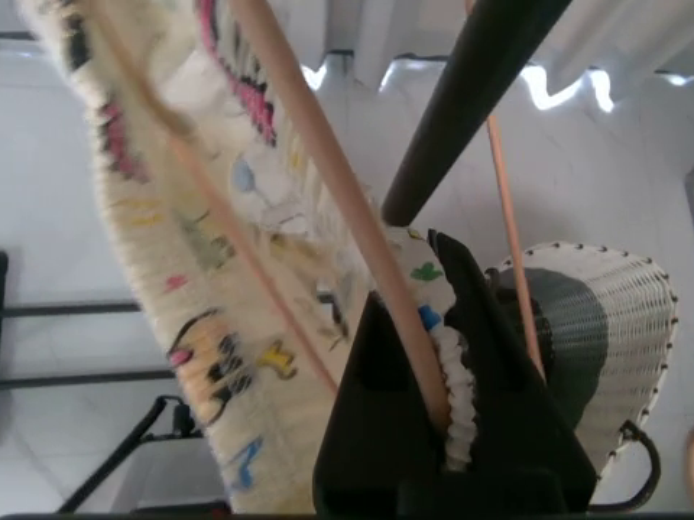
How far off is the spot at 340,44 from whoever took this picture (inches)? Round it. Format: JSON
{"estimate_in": 43}
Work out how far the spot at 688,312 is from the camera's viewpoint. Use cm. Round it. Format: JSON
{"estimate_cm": 110}
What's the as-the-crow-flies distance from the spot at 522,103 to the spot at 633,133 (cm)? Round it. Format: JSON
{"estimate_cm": 32}
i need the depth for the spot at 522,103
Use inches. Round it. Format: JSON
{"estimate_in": 46}
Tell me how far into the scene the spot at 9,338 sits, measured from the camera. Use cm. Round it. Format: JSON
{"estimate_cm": 100}
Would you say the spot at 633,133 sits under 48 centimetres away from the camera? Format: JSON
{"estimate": false}
